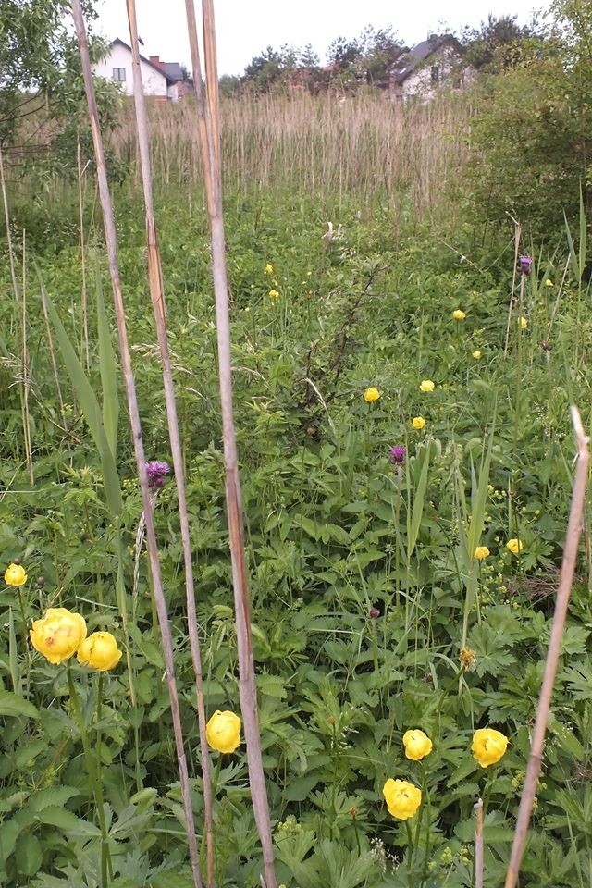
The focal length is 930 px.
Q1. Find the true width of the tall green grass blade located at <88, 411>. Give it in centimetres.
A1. 1.9

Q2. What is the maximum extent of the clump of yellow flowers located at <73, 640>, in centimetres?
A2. 9.5

